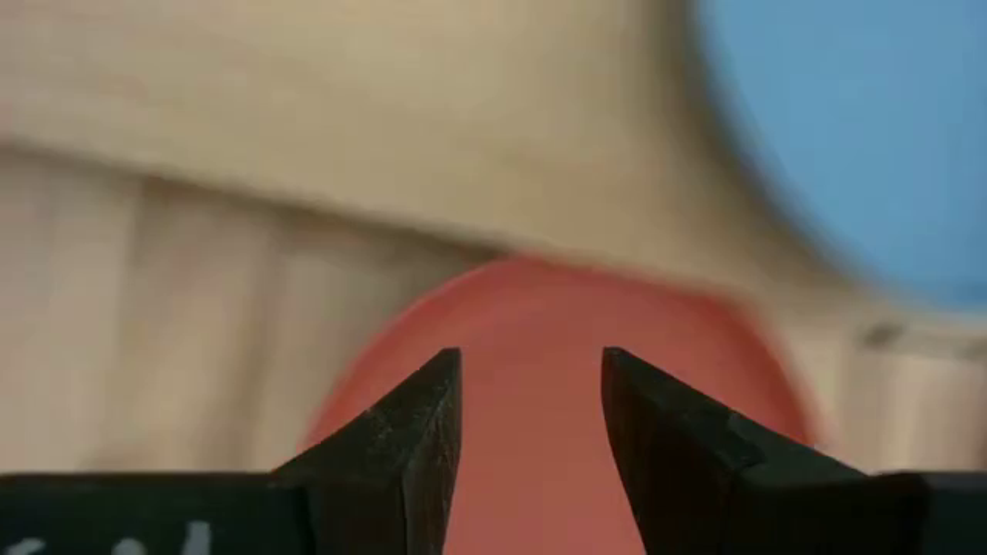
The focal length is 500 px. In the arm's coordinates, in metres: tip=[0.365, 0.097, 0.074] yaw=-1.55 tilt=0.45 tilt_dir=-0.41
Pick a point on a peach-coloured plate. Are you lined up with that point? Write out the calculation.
Peach-coloured plate: at (532, 315)
Spot straight below the gripper: (478, 338)
Error right in the image ~ 0.021 m
Error up in the image ~ 0.009 m
Image right, in the arm's axes = (cos(yaw), sin(yaw)) = (cos(-1.55), sin(-1.55)) = (0.021, -1.000)
Image up, in the arm's axes = (-sin(yaw), cos(yaw)) = (1.000, 0.021)
Move = error right * image right + error up * image up = 0.021 * (0.021, -1.000) + 0.009 * (1.000, 0.021) = (0.009, -0.021) m
New position = tip + move = (0.365, 0.097) + (0.009, -0.021) = (0.374, 0.076) m
Length of the move = sqrt(0.009**2 + (-0.021)**2) = 0.023 m
Lined up (within 0.02 m)? 0.023 >= 0.02, so no
